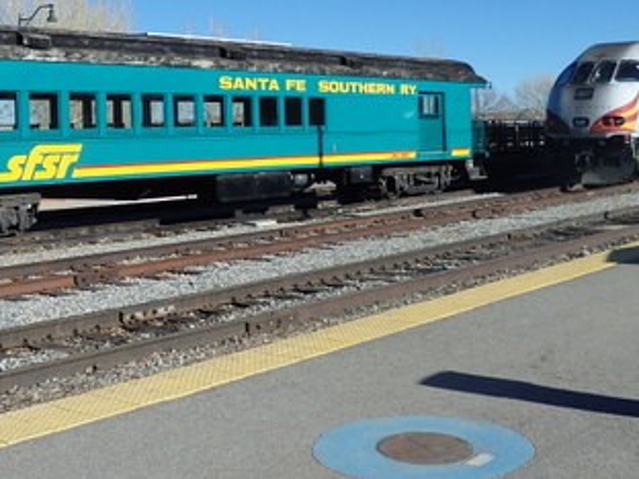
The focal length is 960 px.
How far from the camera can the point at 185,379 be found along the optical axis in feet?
22.5

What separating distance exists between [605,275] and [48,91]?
9.18 m

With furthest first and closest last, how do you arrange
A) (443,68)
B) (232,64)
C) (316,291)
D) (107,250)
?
(443,68)
(232,64)
(107,250)
(316,291)

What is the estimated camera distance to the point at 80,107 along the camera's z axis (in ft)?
52.1

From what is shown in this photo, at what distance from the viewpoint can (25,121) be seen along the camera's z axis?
15.0 metres

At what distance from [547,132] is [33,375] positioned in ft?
71.2

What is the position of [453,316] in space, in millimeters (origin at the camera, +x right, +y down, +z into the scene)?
(1231, 694, 8915)

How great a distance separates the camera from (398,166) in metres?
23.1

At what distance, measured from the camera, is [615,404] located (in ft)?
20.1

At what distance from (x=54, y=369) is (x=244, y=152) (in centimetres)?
1183

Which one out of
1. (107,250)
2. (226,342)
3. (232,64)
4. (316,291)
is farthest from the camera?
(232,64)

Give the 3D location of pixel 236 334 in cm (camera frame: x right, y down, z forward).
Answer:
(-72, 82, 846)

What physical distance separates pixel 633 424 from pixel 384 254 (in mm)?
8021

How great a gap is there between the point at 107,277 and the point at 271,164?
7.99 meters

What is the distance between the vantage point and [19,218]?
1544 cm

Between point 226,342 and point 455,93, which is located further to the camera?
point 455,93

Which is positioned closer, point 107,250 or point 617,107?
point 107,250

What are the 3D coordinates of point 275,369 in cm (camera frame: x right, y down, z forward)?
(-32, 93, 708)

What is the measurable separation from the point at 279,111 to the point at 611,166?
10.6 m

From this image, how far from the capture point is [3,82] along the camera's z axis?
1467 cm

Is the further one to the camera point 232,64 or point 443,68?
point 443,68

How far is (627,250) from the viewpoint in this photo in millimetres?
12903

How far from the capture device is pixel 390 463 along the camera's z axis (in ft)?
16.8
